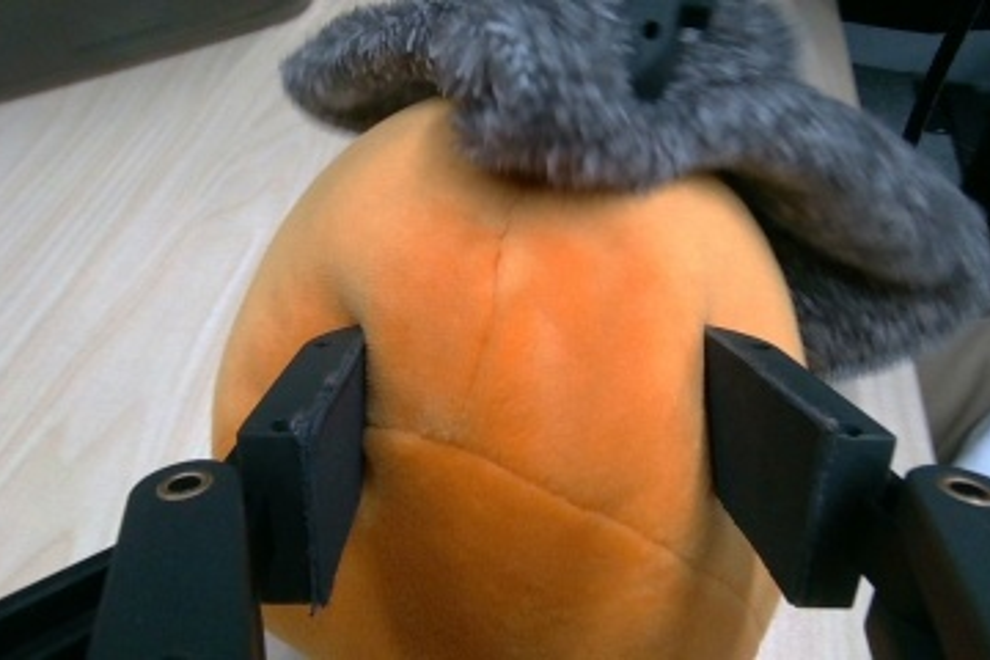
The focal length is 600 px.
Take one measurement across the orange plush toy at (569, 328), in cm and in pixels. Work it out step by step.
Actual size ≈ 14.6 cm
Edges: (235, 328), (947, 328)
Size in the image = 947 − 235 = 712 px
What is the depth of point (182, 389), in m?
0.191
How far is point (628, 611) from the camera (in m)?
0.078
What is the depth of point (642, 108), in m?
0.098
